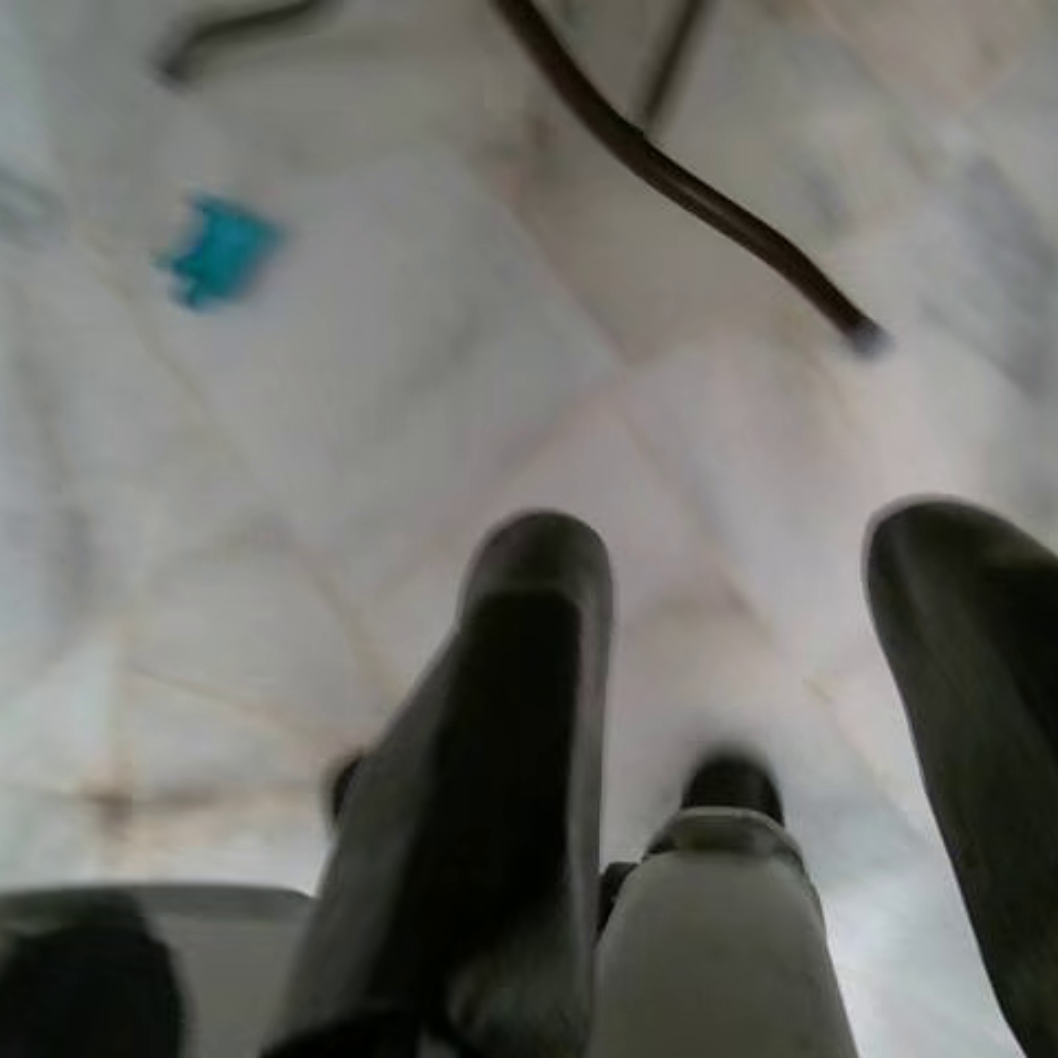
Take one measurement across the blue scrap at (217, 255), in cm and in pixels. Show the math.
Real span ≈ 10.1 cm
Opposite edges: (191, 307), (243, 206)
Apparent span = √((243 − 191)² + (307 − 206)²) = 114 px
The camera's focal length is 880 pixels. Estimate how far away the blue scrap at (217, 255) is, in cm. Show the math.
Distance = focal length × real span / apparent span = 880 × 10.1 / 114 = 78.0 cm
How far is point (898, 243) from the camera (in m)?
0.703
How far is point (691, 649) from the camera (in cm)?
66.3
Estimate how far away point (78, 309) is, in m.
0.782
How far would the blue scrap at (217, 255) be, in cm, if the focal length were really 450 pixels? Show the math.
Distance = focal length × real span / apparent span = 450 × 10.1 / 114 = 39.9 cm
